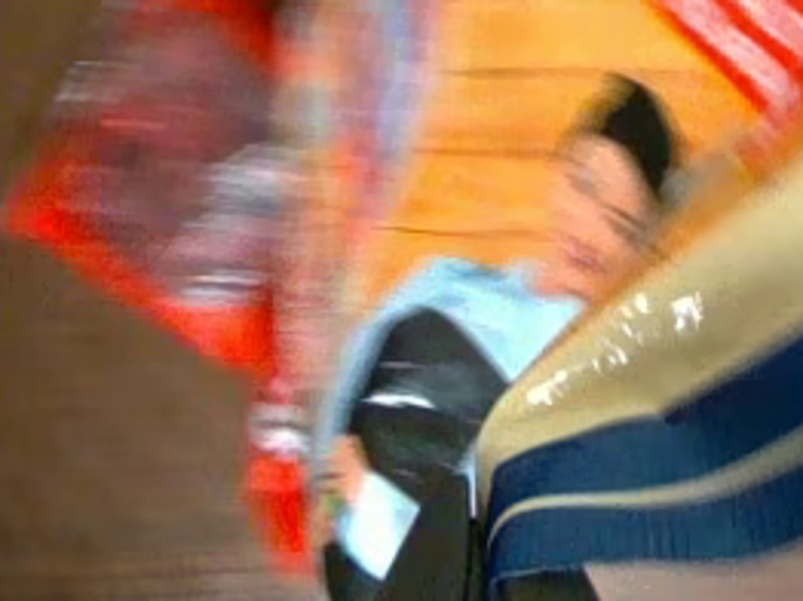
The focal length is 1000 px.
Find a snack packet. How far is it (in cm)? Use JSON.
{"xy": [148, 191], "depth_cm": 27.5}
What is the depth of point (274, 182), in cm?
26.7
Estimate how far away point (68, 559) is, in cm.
36.9
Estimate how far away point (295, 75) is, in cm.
27.3
